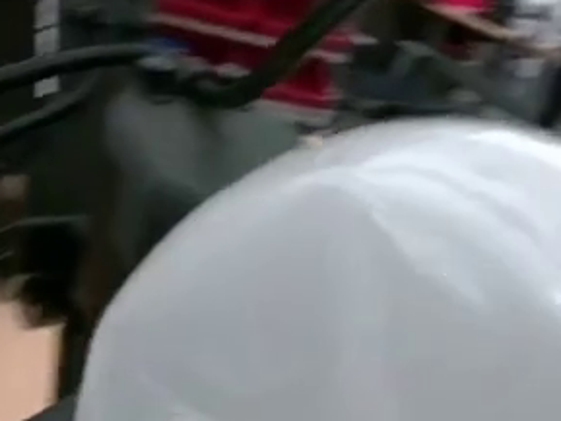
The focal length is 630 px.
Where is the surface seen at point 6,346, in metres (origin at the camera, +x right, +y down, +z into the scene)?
(-0.187, 0.094, 0.442)

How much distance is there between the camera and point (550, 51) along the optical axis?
2.91 metres

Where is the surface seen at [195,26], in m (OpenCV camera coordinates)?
(-0.402, -0.882, 3.043)

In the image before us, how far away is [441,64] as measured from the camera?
135.79 inches

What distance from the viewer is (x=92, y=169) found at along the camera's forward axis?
0.586 feet

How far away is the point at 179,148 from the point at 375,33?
3542 mm

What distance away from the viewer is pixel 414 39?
3.60 meters

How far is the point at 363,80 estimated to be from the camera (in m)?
3.56

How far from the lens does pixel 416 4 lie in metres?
3.53

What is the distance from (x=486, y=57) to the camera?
11.363 ft

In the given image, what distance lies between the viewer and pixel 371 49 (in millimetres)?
3518

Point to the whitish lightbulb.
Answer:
[478, 357]

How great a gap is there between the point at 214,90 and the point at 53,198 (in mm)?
64

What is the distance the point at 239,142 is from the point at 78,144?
0.170 ft
